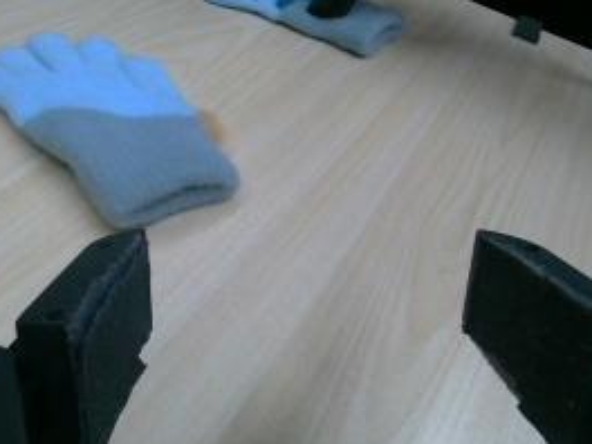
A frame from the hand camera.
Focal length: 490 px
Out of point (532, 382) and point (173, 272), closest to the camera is point (532, 382).
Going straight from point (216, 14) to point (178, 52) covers 57 millimeters.
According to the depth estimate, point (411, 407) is 154 millimeters from the camera.
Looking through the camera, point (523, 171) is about 262 millimeters away.
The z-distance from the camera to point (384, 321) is 175 millimeters.
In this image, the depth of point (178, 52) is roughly 267 millimeters.
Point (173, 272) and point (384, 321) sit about 77 millimeters from each other.
